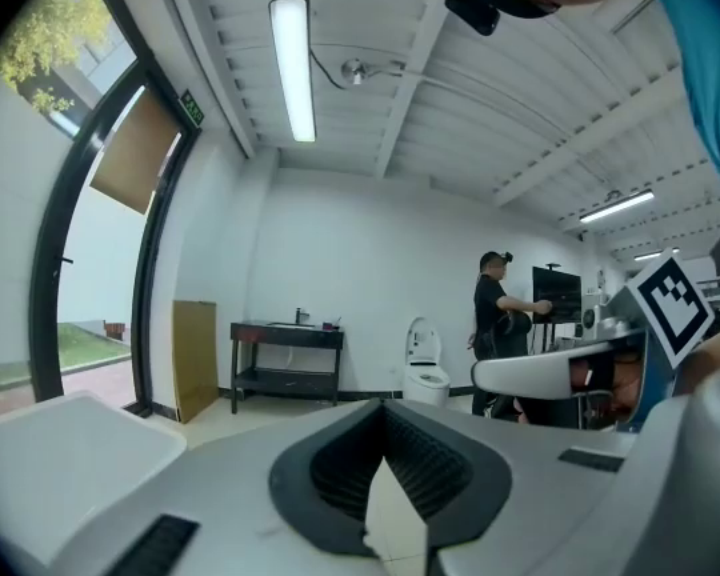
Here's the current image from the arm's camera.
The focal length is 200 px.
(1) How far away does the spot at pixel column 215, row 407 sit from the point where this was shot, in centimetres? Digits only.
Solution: 158.0
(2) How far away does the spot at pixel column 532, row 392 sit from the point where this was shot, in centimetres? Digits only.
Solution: 9.6
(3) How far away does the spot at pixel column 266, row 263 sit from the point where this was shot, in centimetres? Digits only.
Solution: 217.9
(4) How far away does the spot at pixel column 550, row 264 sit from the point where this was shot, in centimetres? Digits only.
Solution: 209.1
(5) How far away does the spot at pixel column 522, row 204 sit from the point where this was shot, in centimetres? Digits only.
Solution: 260.7
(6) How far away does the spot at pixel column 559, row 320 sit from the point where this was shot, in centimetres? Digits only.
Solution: 190.6
